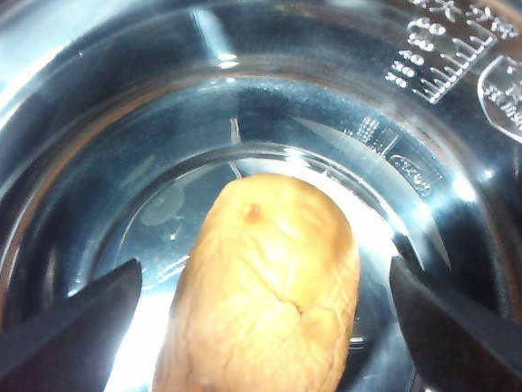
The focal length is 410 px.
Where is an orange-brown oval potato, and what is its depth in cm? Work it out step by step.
Location: (265, 300)
Endpoints: (181, 276), (354, 310)
Size in pixels = √((354 - 181)² + (310 - 276)²) = 176 px
True size ≈ 4.6 cm
Depth = focal length × true size / size in pixels = 410 × 4.6 / 176 = 10.7 cm
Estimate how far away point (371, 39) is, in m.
0.12
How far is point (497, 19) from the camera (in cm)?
9.7
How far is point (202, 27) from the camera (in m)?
0.13
